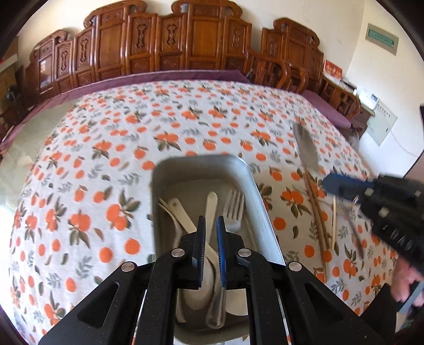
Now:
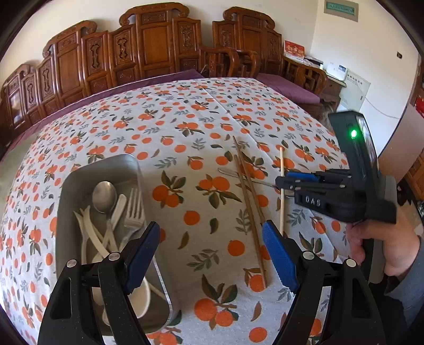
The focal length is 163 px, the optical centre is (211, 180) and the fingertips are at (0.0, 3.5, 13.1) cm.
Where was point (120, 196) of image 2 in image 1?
[210, 193]
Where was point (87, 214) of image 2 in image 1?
[180, 207]
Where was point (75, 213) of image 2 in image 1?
[160, 204]
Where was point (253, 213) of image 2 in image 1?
[319, 225]
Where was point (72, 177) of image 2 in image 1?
[163, 165]
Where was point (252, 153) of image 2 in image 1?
[315, 174]
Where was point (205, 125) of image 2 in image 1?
[276, 138]
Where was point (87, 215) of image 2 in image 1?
[181, 209]
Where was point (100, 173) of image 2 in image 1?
[194, 167]
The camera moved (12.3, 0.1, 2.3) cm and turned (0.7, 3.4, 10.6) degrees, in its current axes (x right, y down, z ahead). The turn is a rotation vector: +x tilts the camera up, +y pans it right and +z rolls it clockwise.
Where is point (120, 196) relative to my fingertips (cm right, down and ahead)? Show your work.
In image 1: (210, 193)
Lens distortion: too large to triangulate
Depth ≈ 20.4 cm
Right of the camera ≈ -12.9 cm
Down from the camera ≈ 2.3 cm
From the fingertips = (right, down, depth) - fingertips = (-12.9, 2.3, 20.4) - (0.0, 3.5, 13.1) = (-12.9, -1.2, 7.3) cm
Between the fingers? no
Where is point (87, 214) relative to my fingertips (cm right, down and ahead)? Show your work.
In image 1: (180, 207)
Lens distortion: too large to triangulate
Depth ≈ 16.8 cm
Right of the camera ≈ -16.5 cm
Down from the camera ≈ 4.5 cm
From the fingertips = (right, down, depth) - fingertips = (-16.5, 4.5, 16.8) - (0.0, 3.5, 13.1) = (-16.5, 1.0, 3.7) cm
Between the fingers? no
